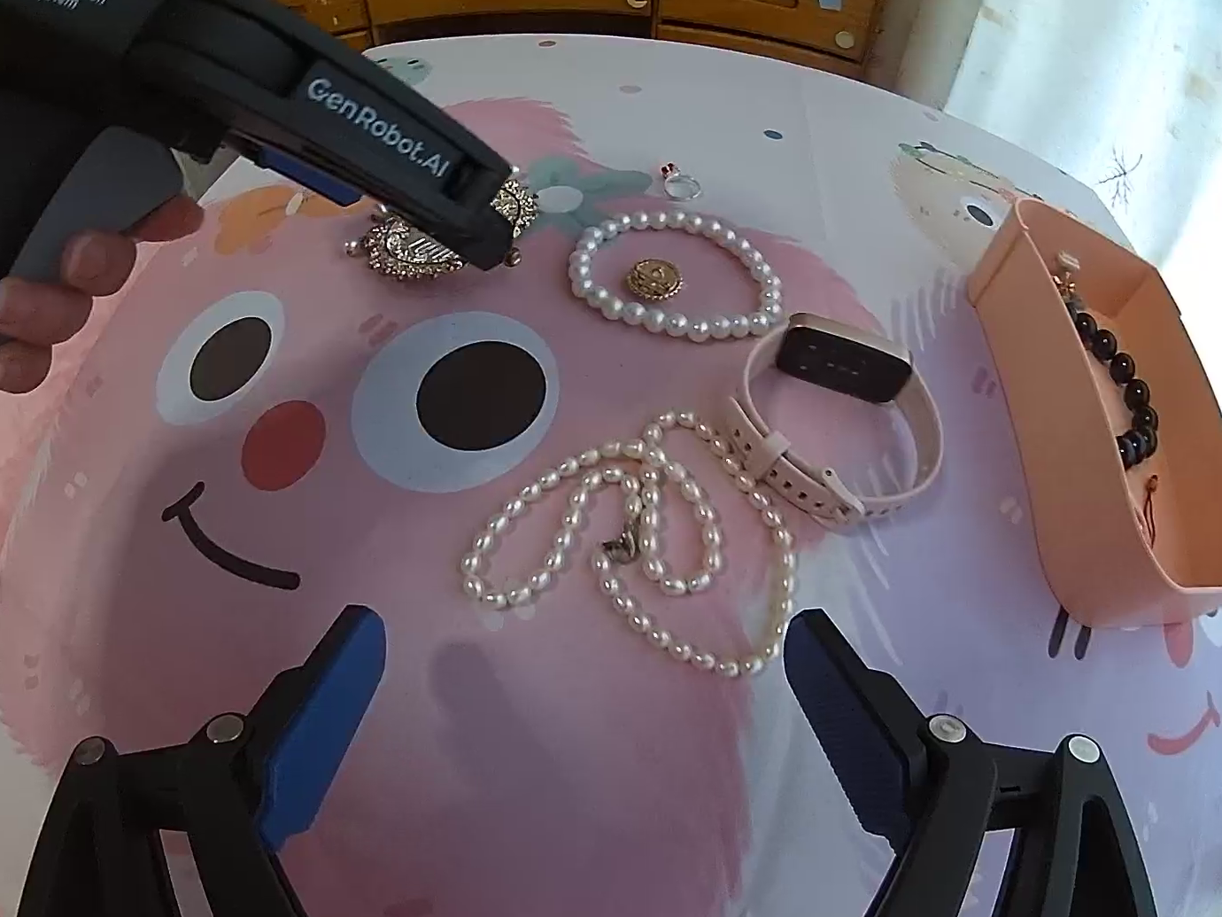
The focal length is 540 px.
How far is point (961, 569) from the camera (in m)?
0.139
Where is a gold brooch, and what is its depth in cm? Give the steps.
Location: (655, 278)
Edge pixels: (624, 280), (682, 280)
Span in the image = 682 - 624 = 58 px
True span ≈ 2.1 cm
Depth = focal length × true span / span in the image = 540 × 2.1 / 58 = 19.6 cm
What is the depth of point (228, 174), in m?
0.258
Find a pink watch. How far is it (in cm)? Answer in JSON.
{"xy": [841, 361], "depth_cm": 15.6}
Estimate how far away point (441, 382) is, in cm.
17.3
